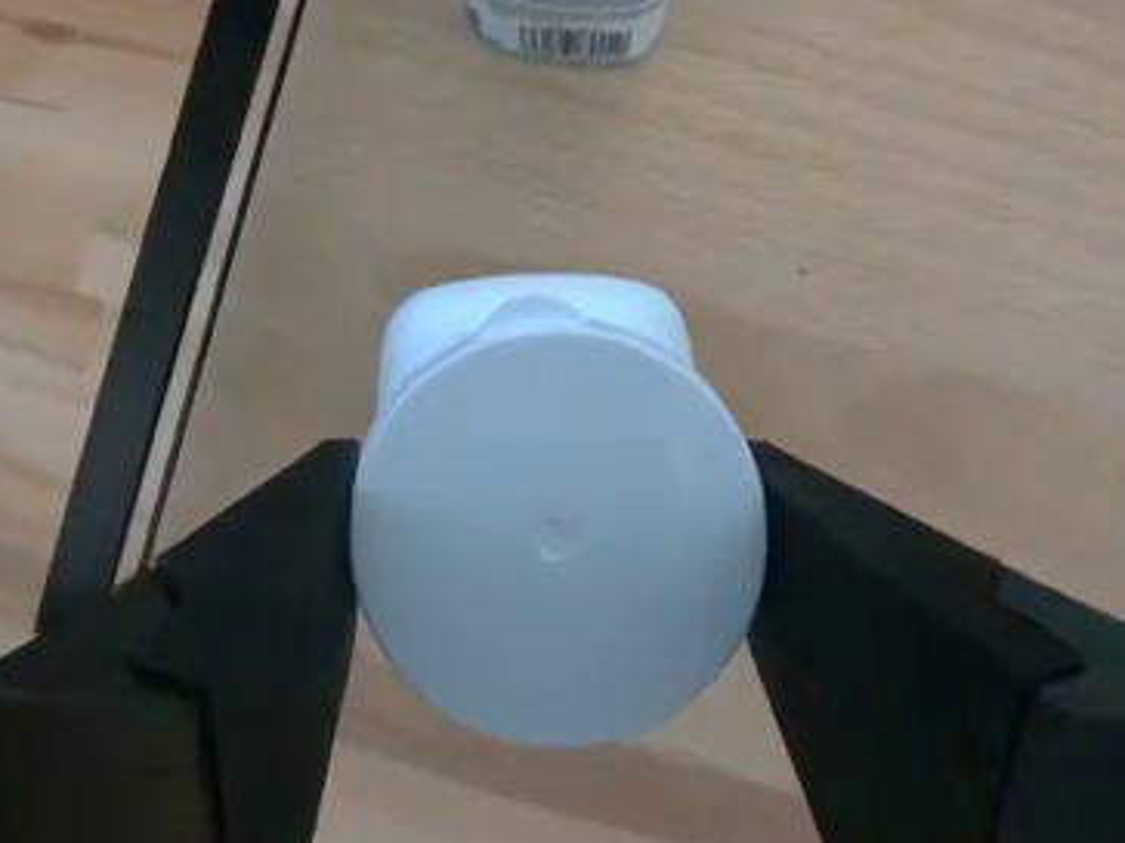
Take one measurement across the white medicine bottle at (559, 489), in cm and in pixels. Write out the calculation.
True size ≈ 4.9 cm
Edges: (559, 276), (559, 745)
Size in the image = 745 − 276 = 469 px
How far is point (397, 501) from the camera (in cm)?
9.6
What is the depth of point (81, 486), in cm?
16.4
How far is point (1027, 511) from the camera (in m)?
0.175
